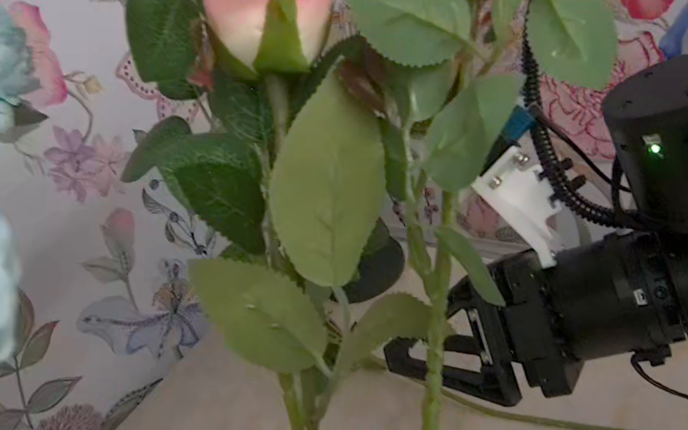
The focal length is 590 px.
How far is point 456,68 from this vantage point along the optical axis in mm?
194

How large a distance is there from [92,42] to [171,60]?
482mm

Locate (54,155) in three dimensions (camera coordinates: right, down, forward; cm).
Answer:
(-30.0, -5.9, 60.5)

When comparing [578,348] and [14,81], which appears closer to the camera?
[14,81]

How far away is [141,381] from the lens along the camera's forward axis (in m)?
0.710

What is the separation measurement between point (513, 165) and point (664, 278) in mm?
96

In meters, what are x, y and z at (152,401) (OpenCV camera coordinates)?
(-0.222, 0.200, 0.693)

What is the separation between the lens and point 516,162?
1.119 ft

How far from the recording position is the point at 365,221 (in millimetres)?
202

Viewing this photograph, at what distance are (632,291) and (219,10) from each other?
231 millimetres

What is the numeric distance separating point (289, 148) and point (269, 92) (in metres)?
0.021

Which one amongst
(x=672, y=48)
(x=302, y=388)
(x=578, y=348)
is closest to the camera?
(x=302, y=388)

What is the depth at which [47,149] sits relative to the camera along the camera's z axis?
0.601 meters

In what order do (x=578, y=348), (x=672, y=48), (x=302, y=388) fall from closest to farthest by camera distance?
(x=302, y=388), (x=578, y=348), (x=672, y=48)

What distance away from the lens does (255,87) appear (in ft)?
0.641

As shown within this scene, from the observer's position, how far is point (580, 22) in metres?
0.214

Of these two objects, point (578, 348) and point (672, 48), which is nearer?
point (578, 348)

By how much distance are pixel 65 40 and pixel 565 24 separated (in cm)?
54.8

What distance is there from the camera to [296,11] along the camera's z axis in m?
0.176

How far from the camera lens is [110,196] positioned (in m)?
0.659

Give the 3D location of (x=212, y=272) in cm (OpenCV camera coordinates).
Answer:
(-4.1, 1.6, 18.4)
